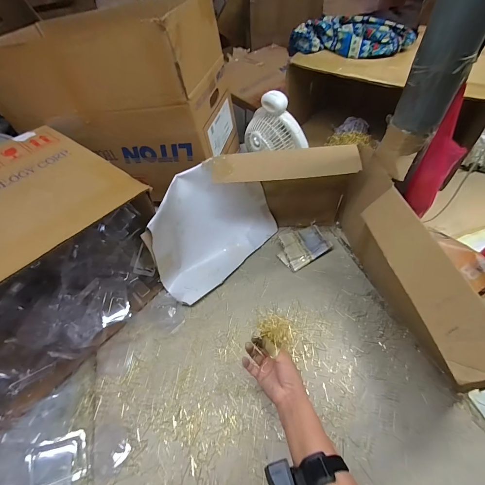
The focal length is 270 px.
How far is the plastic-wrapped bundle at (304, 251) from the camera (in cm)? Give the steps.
Edge pixels: (278, 258), (320, 231)
Physical size ≈ 14.6 cm
Apparent size = √((320 − 278)² + (258 − 231)²) = 50 px
Distance = focal length × physical size ÷ apparent size = 270 × 14.6 ÷ 50 = 78.8 cm
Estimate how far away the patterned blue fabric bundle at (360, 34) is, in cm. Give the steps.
Edge pixels: (289, 36), (417, 36)
Physical size ≈ 43.5 cm
Apparent size = 417 − 289 = 128 px
Distance = focal length × physical size ÷ apparent size = 270 × 43.5 ÷ 128 = 91.8 cm
